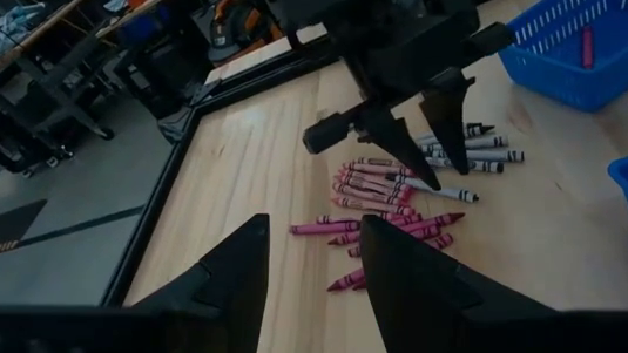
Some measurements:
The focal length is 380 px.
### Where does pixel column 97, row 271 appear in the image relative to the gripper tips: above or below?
Pixel column 97, row 271 appears below the gripper tips in the image.

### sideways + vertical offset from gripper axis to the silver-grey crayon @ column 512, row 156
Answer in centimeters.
It's 19.0 centimeters right and 4.9 centimeters down in the gripper's frame.

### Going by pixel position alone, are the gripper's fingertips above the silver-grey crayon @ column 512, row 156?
No.

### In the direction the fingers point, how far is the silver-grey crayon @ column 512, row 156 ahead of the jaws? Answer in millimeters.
The silver-grey crayon @ column 512, row 156: 220 millimeters.

